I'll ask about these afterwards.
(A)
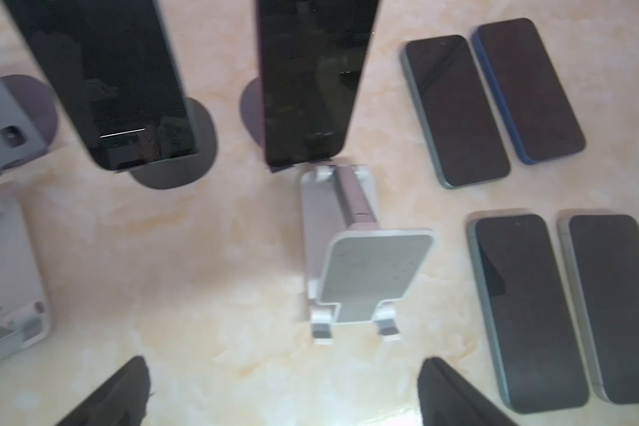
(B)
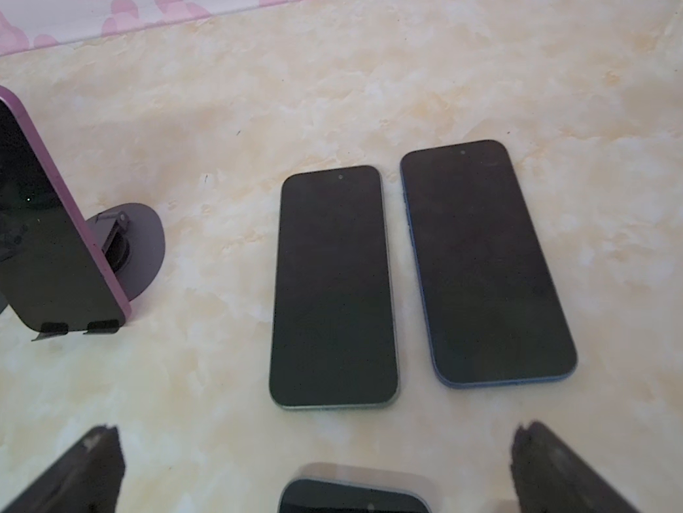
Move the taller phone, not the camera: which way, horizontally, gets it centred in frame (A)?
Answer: left
